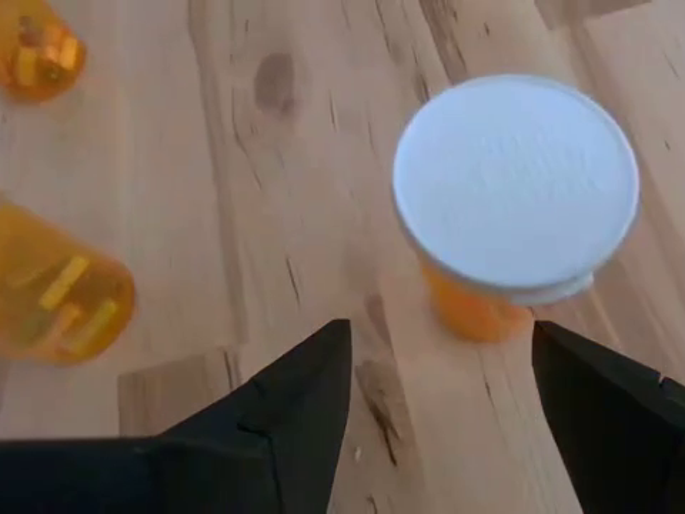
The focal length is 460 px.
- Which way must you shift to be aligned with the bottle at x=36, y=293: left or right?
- left
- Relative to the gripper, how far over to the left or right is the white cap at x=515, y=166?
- right by 1.0 cm
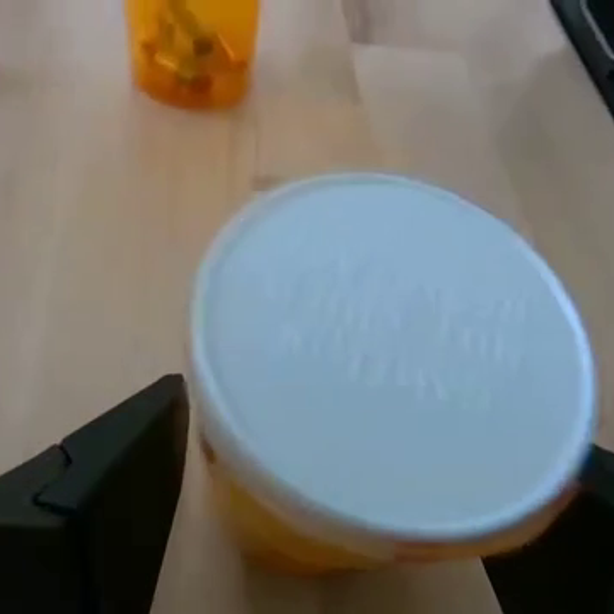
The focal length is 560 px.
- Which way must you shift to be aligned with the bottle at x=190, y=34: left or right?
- left
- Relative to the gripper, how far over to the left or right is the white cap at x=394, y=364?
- right by 0.4 cm
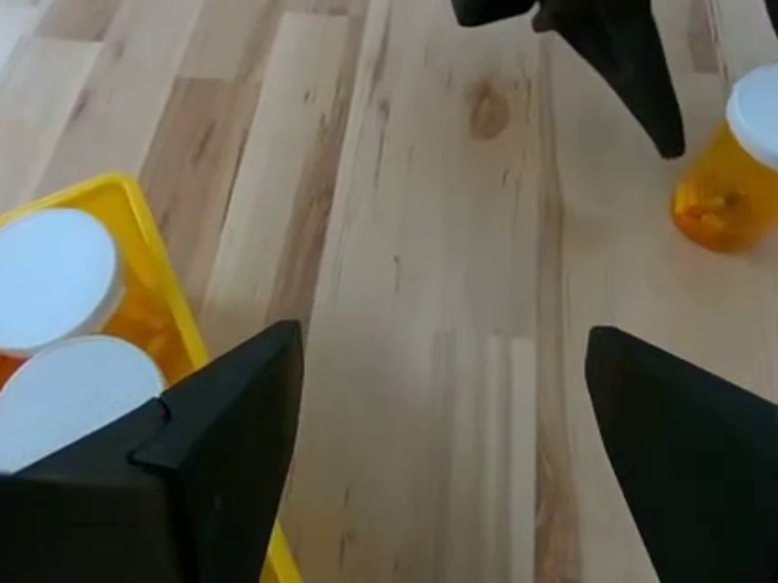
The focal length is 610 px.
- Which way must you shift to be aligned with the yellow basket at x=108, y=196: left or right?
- left
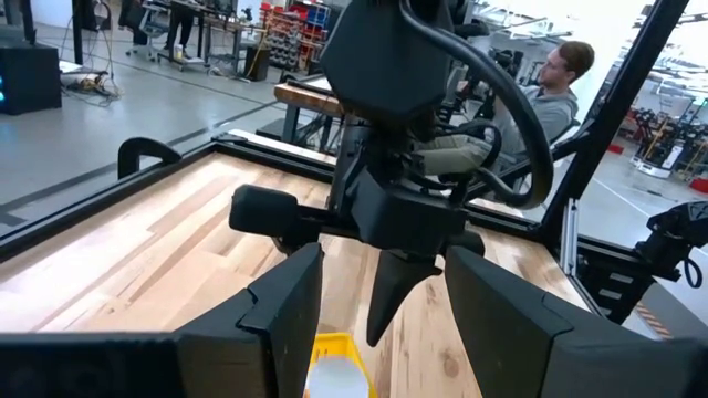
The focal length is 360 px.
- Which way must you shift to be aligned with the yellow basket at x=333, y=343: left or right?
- left
